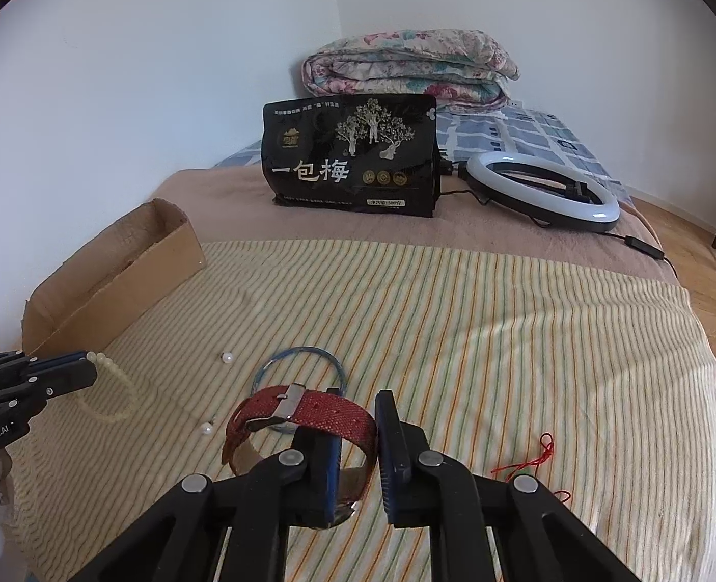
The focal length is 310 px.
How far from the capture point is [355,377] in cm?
21.5

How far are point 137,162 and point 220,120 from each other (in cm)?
29.9

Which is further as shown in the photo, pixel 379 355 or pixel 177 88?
pixel 177 88

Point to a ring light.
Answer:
[545, 190]

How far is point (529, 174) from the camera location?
0.468 m

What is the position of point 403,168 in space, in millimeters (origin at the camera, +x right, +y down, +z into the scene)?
(53, -143, 345)

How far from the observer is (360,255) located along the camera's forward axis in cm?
32.1

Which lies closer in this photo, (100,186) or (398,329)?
(398,329)

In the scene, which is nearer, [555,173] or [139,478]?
[139,478]

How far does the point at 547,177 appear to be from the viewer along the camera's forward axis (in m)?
0.453

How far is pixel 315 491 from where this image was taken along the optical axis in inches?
2.49

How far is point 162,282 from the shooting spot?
0.989 ft

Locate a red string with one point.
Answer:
(534, 463)

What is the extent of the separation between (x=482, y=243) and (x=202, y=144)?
75.4cm

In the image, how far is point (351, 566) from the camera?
0.401 feet

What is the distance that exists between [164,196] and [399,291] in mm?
573

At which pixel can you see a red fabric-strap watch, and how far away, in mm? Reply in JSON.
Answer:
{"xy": [300, 412], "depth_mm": 86}

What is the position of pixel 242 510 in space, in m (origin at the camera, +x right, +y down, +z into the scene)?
(-0.024, 0.045, 0.051)

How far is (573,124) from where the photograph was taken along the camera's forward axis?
1087 millimetres

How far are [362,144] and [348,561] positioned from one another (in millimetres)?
399
